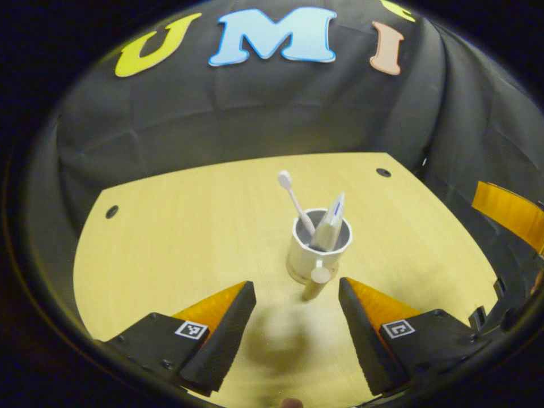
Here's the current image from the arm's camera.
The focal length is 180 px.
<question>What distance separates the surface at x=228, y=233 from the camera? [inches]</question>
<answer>about 15.6 in</answer>
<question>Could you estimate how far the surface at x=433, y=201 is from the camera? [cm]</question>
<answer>about 44.3 cm</answer>
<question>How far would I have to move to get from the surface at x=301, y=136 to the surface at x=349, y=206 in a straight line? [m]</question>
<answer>about 0.333 m</answer>
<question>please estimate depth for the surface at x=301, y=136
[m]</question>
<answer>about 0.595 m</answer>
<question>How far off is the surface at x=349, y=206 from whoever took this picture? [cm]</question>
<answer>about 45.0 cm</answer>
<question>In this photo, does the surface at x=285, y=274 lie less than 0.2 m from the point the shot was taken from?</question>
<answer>nope</answer>
